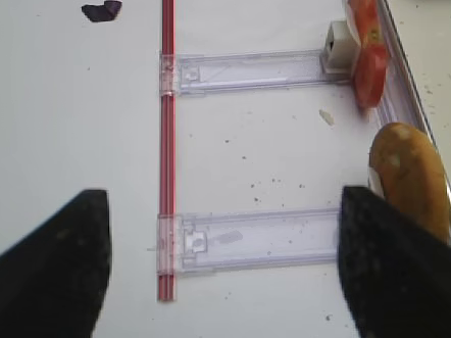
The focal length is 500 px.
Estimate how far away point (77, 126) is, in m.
0.39
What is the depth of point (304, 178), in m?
0.36
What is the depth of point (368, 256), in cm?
9.9
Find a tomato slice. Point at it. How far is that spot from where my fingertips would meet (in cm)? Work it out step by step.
Where the fingertips would meet: at (225, 222), depth ≈ 12.1 cm
Tomato slice: at (368, 80), depth ≈ 35.2 cm
Forward = object depth − fingertip depth = 35.2 − 12.1 = 23.1 cm
Right of the fingertips ≈ 10.2 cm
Down from the fingertips ≈ -4.7 cm
Total distance = √(forward² + right² + down²) = √(23.1² + 10.2² + (-4.7)²) = 25.7 cm
